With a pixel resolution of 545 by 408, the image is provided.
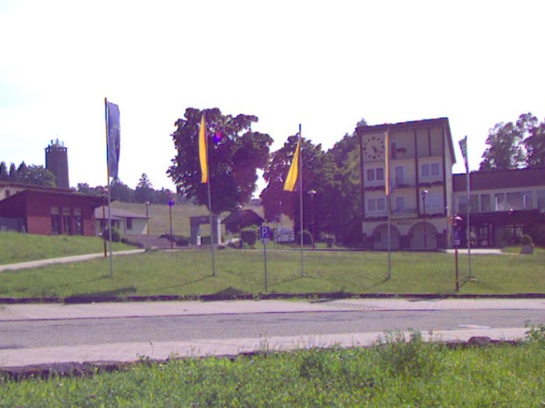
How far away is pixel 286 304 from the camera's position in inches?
1063

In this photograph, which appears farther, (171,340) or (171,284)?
(171,284)

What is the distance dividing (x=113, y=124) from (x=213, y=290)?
304 inches

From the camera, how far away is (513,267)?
44.2 metres

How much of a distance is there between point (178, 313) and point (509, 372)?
48.6 feet

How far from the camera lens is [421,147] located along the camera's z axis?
8117cm

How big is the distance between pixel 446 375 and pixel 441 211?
239 ft

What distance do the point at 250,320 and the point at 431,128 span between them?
63.2 metres

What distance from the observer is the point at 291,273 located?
36.3 m

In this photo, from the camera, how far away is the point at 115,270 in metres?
31.6

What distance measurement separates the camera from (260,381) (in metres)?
6.50

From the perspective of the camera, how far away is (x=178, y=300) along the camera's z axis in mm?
27598

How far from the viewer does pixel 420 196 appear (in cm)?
8019

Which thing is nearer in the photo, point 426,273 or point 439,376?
point 439,376

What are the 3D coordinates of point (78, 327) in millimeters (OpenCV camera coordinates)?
(-4344, 2672, 16637)

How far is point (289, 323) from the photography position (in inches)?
784

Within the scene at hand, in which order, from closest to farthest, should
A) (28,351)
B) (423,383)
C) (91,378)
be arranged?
(91,378) < (423,383) < (28,351)

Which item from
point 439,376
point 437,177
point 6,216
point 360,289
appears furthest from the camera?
point 437,177

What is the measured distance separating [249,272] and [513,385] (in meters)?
27.3

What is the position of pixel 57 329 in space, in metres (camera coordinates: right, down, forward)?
(-4.66, 2.61, 15.99)

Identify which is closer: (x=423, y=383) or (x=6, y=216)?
(x=423, y=383)

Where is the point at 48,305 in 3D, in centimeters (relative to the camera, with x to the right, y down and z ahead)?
(-721, 313, 2373)

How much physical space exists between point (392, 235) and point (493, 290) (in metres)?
44.2
